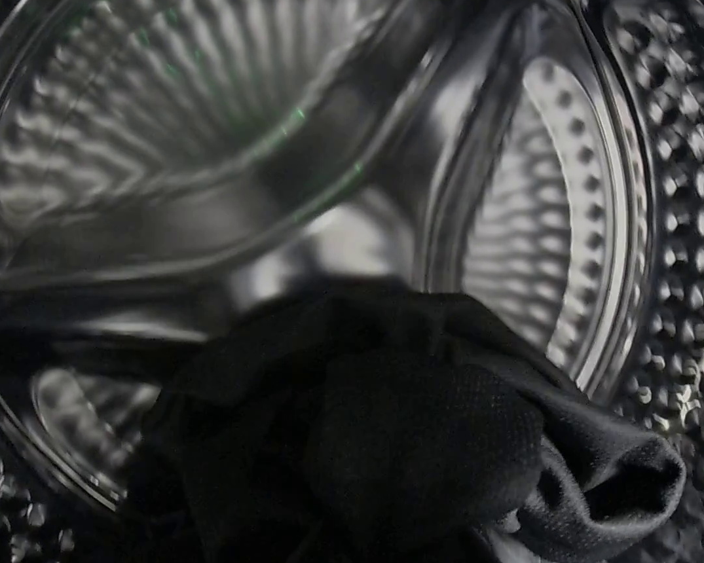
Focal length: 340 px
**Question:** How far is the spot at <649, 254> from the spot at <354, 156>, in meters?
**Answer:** About 0.239 m apart.

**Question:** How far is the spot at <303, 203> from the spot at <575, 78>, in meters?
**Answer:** About 0.203 m apart.

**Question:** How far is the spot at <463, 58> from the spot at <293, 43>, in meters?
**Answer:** About 0.088 m apart.

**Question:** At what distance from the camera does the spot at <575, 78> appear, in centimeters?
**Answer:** I'd estimate 18.4 cm.

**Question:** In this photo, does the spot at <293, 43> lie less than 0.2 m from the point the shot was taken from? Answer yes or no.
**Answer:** yes

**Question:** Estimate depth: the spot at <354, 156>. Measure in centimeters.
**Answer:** Approximately 15.4 cm.

